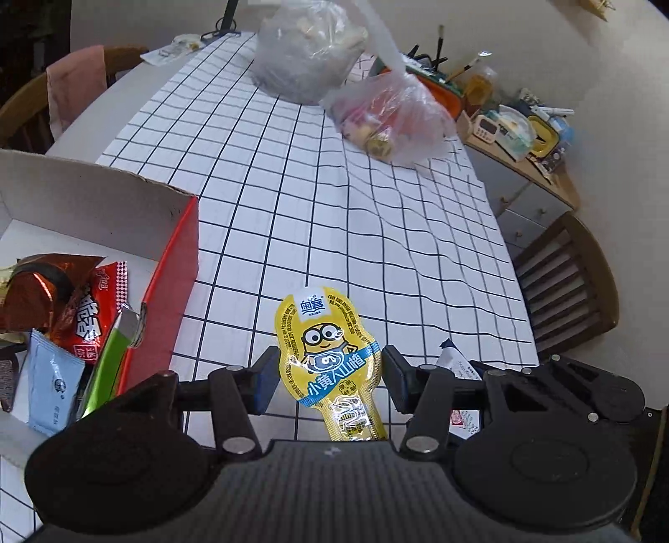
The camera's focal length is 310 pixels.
1. How much more depth does the cluttered shelf at pixel (x=523, y=130) have than the yellow cartoon snack packet at pixel (x=325, y=335)? (in mm)
~562 mm
2. In this image, is the spot at (x=538, y=101) over 300 mm away from the camera? (yes/no)
yes
3. What is the distance between the camera and the red box at pixel (x=175, y=266)? (in mm)
~204 mm
4. The spot at (x=172, y=351) closer than the spot at (x=320, y=294)? (yes/no)
no
